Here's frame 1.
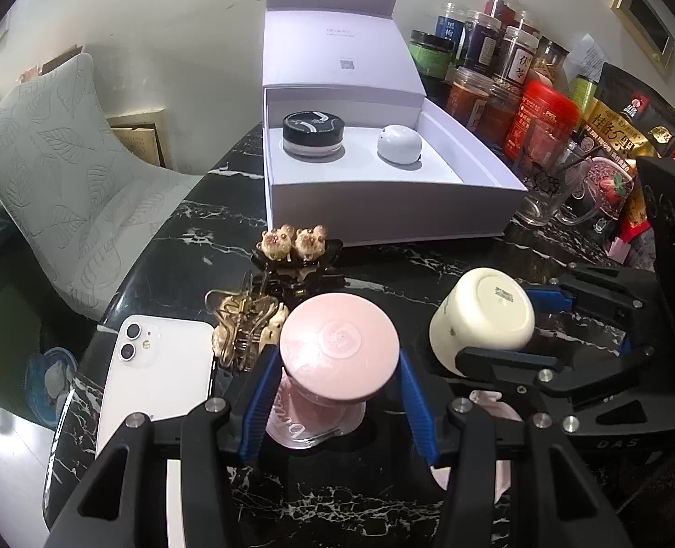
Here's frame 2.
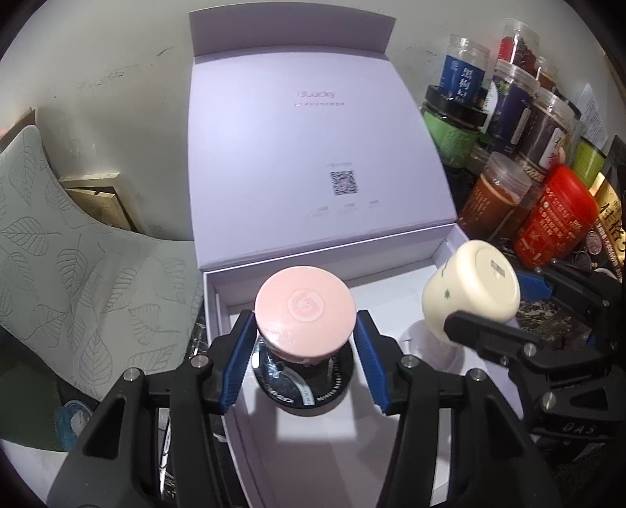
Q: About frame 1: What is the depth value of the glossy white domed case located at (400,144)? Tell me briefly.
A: Around 10.7 in.
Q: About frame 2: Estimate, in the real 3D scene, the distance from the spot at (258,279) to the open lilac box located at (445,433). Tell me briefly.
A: Looks like 8.1 in.
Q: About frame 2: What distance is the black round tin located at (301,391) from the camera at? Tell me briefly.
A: 5.1 in or so.
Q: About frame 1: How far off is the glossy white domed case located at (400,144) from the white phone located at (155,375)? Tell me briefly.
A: 11.7 in
